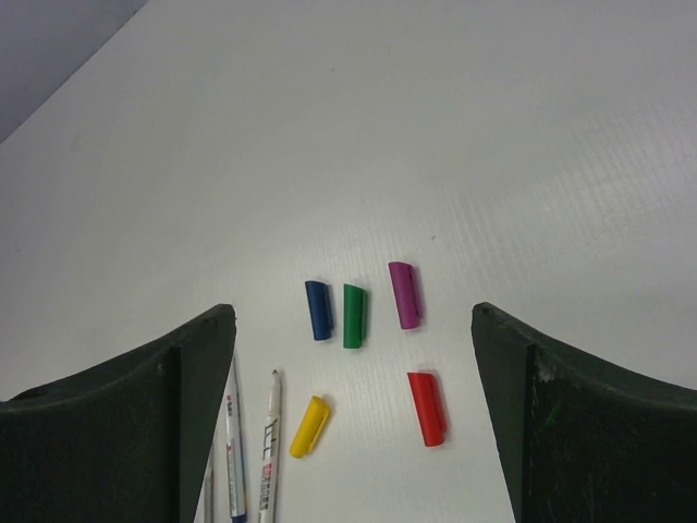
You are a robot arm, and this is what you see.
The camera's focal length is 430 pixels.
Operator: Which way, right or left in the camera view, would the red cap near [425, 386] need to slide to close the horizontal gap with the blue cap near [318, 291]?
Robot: left
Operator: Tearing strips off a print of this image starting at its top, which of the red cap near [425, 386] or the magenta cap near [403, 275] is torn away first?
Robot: the magenta cap
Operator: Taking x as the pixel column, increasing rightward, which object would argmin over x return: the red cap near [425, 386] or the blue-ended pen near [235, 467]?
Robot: the blue-ended pen
